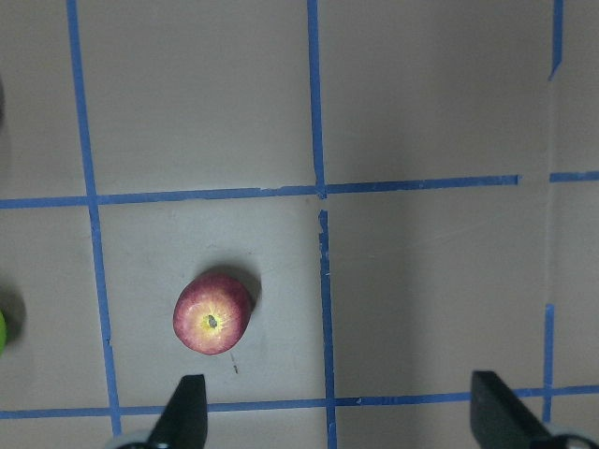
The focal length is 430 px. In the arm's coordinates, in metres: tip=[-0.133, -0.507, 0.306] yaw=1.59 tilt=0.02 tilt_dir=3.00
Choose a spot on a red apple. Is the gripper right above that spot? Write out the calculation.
Red apple: pixel (212, 309)
Going straight down, the gripper lands at: (315, 254)
Error right in the picture ≈ -0.098 m
Error up in the picture ≈ -0.040 m
Picture right, in the arm's axes = (cos(yaw), sin(yaw)) = (cos(1.59), sin(1.59)) = (-0.019, 1.000)
Picture up, in the arm's axes = (-sin(yaw), cos(yaw)) = (-1.000, -0.019)
Move = error right × picture right + error up × picture up = -0.098 × (-0.019, 1.000) + (-0.040) × (-1.000, -0.019) = (0.042, -0.097) m
New position = tip + move = (-0.133, -0.507) + (0.042, -0.097) = (-0.091, -0.604) m
Distance to move = √(0.042² + (-0.097)²) = 0.106 m
Lined up (within 0.02 m)? 0.106 ≥ 0.02, so no
